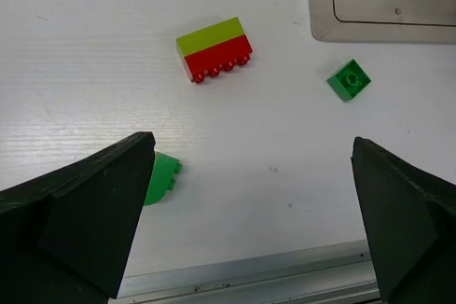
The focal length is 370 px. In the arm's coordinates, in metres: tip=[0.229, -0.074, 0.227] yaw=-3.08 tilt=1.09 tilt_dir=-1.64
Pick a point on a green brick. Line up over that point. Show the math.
Green brick: pixel (352, 79)
Going straight down, the gripper lands at: (204, 160)
Offset right in the image ≈ 0.151 m
Offset up in the image ≈ 0.086 m
Image right, in the arm's axes = (cos(yaw), sin(yaw)) = (cos(-3.08), sin(-3.08)) = (-0.998, -0.062)
Image up, in the arm's axes = (-sin(yaw), cos(yaw)) = (0.062, -0.998)
Move = offset right × image right + offset up × image up = 0.151 × (-0.998, -0.062) + 0.086 × (0.062, -0.998) = (-0.145, -0.095) m
Target = tip + move = (0.229, -0.074) + (-0.145, -0.095) = (0.084, -0.169) m
Distance to move = √((-0.145)² + (-0.095)²) = 0.173 m
Lined up already (within 0.02 m)? 0.173 ≥ 0.02, so no
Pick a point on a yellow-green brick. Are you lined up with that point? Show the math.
Yellow-green brick: pixel (229, 29)
Going straight down, the gripper lands at: (204, 160)
Offset right in the image ≈ 0.016 m
Offset up in the image ≈ 0.123 m
Image right, in the arm's axes = (cos(yaw), sin(yaw)) = (cos(-3.08), sin(-3.08)) = (-0.998, -0.062)
Image up, in the arm's axes = (-sin(yaw), cos(yaw)) = (0.062, -0.998)
Move = offset right × image right + offset up × image up = 0.016 × (-0.998, -0.062) + 0.123 × (0.062, -0.998) = (-0.008, -0.124) m
Target = tip + move = (0.229, -0.074) + (-0.008, -0.124) = (0.221, -0.198) m
Distance to move = √((-0.008)² + (-0.124)²) = 0.124 m
Lined up (within 0.02 m)? 0.124 ≥ 0.02, so no
